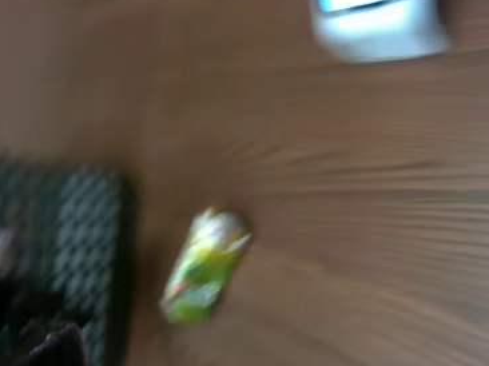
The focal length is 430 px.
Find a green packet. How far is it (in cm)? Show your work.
Pixel: (218, 241)
Edge pixels: (176, 321), (230, 213)
Span in the image = √((230 - 176)² + (321 - 213)²) = 121 px
Physical span ≈ 14.8 cm
Depth = focal length · physical span / span in the image = 430 · 14.8 / 121 = 52.6 cm
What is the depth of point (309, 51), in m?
0.478
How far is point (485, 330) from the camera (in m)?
0.333
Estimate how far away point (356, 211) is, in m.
0.421
